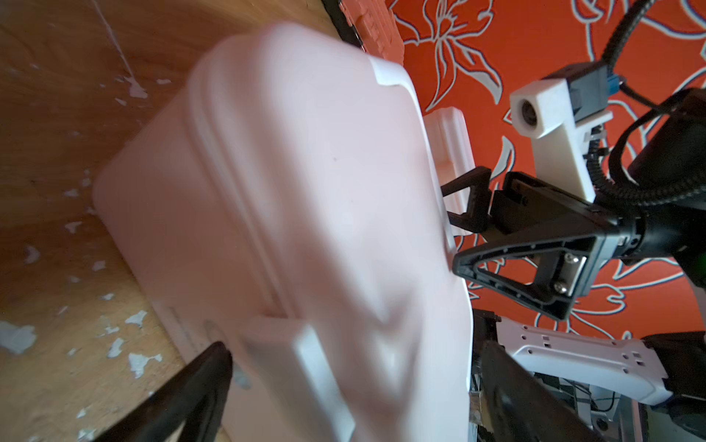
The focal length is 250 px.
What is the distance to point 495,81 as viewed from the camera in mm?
572

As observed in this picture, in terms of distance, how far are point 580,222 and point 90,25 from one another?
333 mm

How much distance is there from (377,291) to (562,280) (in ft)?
0.53

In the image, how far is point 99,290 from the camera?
0.442ft

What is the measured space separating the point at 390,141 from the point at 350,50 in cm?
3.8

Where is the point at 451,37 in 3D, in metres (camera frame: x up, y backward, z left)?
(0.396, -0.594, -0.226)

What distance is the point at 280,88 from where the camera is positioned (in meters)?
0.07

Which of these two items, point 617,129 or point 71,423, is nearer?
point 71,423

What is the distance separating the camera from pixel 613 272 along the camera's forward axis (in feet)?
1.82

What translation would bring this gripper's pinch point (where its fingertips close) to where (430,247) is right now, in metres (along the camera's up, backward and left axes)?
(0.032, -0.053, -0.044)

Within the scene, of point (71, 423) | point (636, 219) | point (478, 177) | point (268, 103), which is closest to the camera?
point (268, 103)

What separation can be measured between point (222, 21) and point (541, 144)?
0.982ft

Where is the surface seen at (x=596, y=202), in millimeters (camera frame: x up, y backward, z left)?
(8, -189, -183)

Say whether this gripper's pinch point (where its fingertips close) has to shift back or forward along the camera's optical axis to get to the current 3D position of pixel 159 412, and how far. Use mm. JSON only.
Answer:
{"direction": "back", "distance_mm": 32}

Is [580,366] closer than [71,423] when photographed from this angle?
No

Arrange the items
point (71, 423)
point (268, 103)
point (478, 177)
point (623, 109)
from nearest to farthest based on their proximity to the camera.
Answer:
point (268, 103), point (71, 423), point (478, 177), point (623, 109)

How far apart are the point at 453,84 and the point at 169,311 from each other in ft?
2.24

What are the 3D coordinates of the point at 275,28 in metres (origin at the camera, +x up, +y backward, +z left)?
(0.050, -0.071, 0.024)

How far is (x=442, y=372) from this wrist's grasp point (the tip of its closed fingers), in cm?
6.4

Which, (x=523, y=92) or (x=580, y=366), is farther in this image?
(x=580, y=366)

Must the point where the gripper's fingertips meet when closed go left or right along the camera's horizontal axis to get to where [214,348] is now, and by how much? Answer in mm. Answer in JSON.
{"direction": "left", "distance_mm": 50}

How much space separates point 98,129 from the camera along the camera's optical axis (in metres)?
0.14

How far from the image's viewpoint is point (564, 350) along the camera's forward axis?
0.38 m

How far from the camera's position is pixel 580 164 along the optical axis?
0.18 metres

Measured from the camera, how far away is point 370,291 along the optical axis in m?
0.09

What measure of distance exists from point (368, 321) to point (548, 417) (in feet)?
0.17

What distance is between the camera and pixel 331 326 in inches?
3.34
